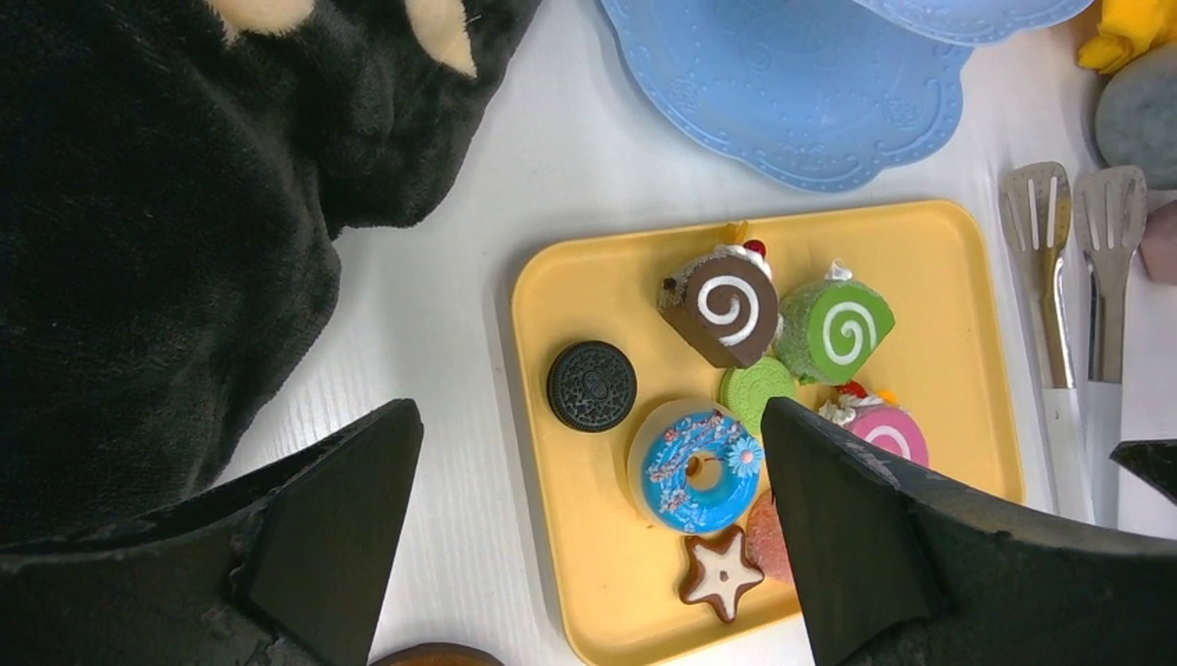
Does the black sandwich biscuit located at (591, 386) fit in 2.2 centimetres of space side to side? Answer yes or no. no
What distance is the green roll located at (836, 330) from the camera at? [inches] about 12.5 inches
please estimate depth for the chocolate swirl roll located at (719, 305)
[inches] about 11.8 inches
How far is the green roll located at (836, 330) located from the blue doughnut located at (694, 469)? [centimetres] about 10.5 centimetres
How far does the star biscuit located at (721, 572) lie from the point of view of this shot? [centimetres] about 31.9 centimetres
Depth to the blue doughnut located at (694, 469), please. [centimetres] about 31.3 centimetres
